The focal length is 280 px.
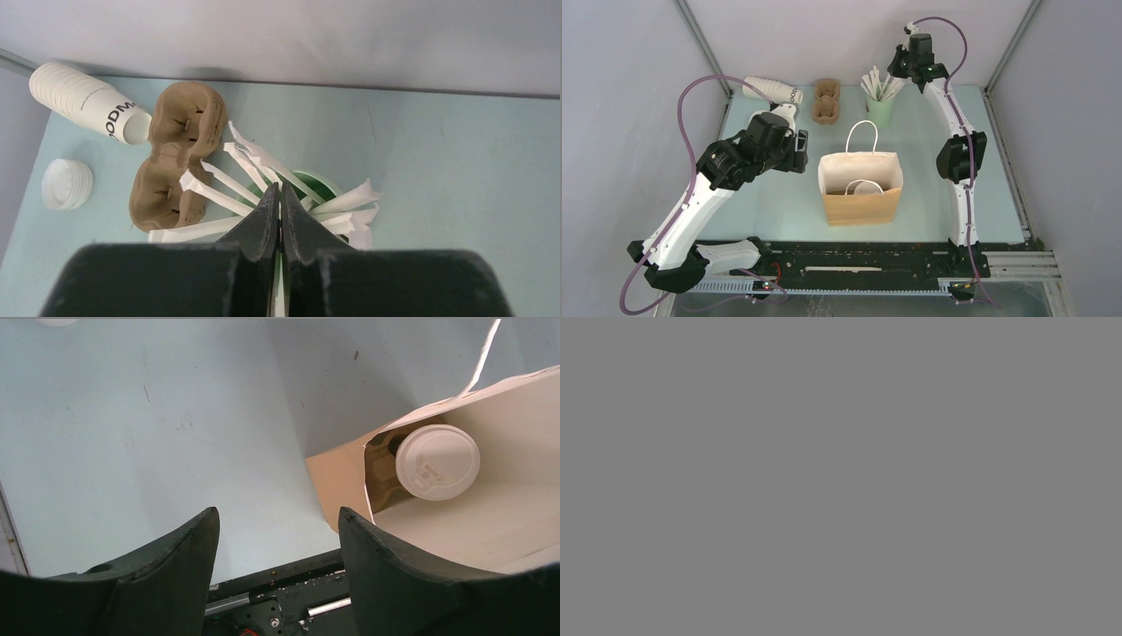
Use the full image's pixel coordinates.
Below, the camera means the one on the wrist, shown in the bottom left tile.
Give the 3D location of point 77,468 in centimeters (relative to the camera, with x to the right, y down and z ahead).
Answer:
(-31.1, -1.4, 42.9)

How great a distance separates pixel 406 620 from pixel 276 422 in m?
0.40

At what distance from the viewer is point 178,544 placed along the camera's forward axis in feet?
0.30

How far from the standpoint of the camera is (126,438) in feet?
1.42

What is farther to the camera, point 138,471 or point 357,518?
point 138,471

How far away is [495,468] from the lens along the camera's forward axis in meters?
0.34

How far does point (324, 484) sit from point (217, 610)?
269 mm

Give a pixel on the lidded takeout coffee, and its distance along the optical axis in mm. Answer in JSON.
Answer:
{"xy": [437, 460], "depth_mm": 325}

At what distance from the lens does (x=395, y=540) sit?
0.311ft

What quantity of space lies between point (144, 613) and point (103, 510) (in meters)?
0.44

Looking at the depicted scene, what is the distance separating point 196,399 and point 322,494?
0.786 ft

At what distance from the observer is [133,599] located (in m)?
0.06

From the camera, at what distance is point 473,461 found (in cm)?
31.9

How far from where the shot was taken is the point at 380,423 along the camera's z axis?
17.93 inches

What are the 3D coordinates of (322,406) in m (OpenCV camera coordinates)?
(0.064, -0.114, 0.448)

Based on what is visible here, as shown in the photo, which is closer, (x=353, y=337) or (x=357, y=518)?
(x=357, y=518)

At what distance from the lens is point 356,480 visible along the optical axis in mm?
223
